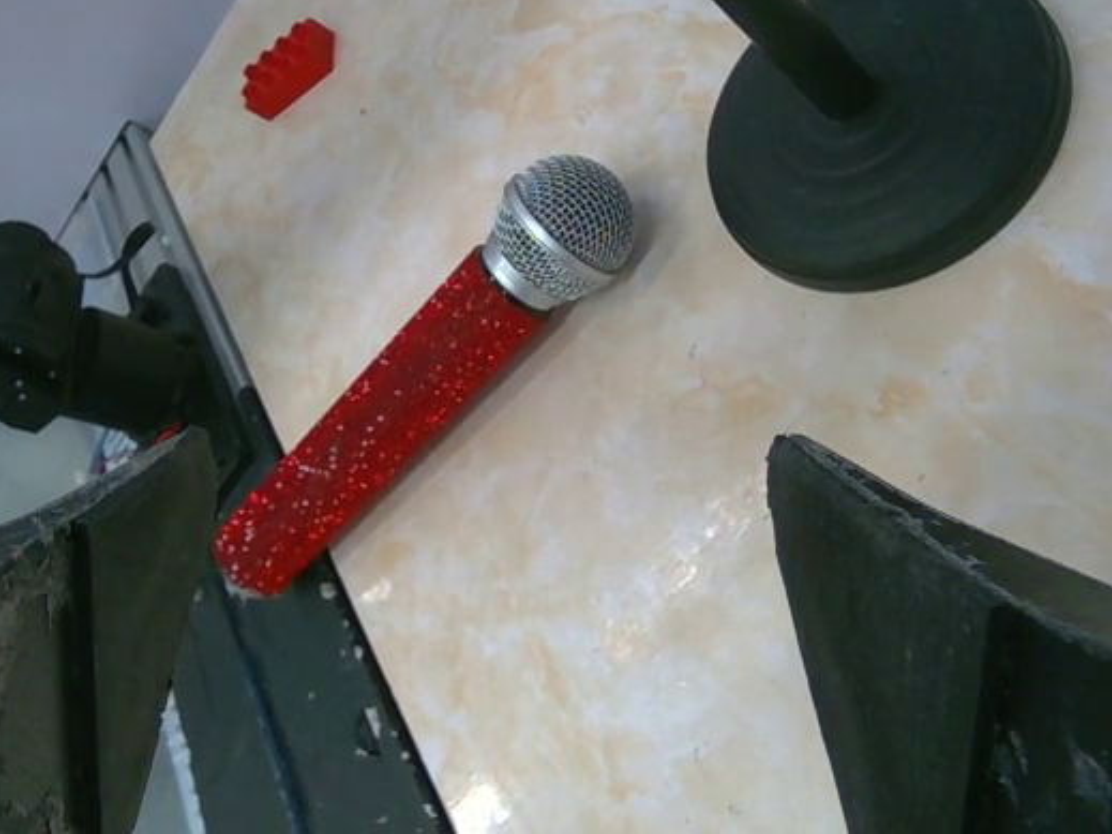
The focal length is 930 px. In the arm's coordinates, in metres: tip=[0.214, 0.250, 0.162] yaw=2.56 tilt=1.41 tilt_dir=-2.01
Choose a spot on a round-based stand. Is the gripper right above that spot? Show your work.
Round-based stand: pixel (858, 200)
Where the gripper would land: (863, 598)
Offset right in the picture ~ 0.026 m
Offset up in the picture ~ 0.108 m
Picture right, in the arm's axes = (cos(yaw), sin(yaw)) = (cos(2.56), sin(2.56)) = (-0.836, 0.549)
Picture up, in the arm's axes = (-sin(yaw), cos(yaw)) = (-0.549, -0.836)
Move = offset right * picture right + offset up * picture up = 0.026 * (-0.836, 0.549) + 0.108 * (-0.549, -0.836) = (-0.081, -0.076) m
Target = tip + move = (0.214, 0.250) + (-0.081, -0.076) = (0.133, 0.174) m
Distance to move = sqrt((-0.081)**2 + (-0.076)**2) = 0.111 m
Lined up (within 0.02 m)? 0.111 >= 0.02, so no
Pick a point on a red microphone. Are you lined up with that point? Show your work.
Red microphone: pixel (556, 254)
Where the gripper would land: (863, 598)
Offset right in the picture ~ -0.068 m
Offset up in the picture ~ 0.117 m
Picture right, in the arm's axes = (cos(yaw), sin(yaw)) = (cos(2.56), sin(2.56)) = (-0.836, 0.549)
Picture up, in the arm's axes = (-sin(yaw), cos(yaw)) = (-0.549, -0.836)
Move = offset right * picture right + offset up * picture up = -0.068 * (-0.836, 0.549) + 0.117 * (-0.549, -0.836) = (-0.007, -0.135) m
Target = tip + move = (0.214, 0.250) + (-0.007, -0.135) = (0.207, 0.115) m
Distance to move = sqrt((-0.007)**2 + (-0.135)**2) = 0.135 m
Lined up (within 0.02 m)? 0.135 >= 0.02, so no
